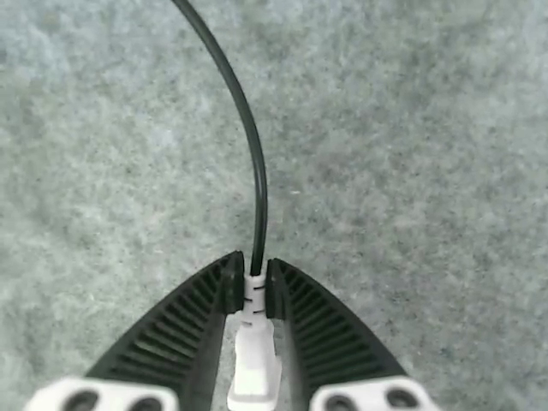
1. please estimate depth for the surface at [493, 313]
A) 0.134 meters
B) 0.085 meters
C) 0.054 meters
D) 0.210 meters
A)
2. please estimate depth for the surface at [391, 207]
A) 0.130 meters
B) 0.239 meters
A)
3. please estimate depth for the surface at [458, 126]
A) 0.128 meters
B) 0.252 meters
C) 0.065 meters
A)
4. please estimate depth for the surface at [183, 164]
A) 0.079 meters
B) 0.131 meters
B)
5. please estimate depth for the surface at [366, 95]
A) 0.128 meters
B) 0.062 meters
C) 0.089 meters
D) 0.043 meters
A)
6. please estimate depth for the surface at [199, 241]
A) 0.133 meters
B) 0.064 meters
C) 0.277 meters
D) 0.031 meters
A)
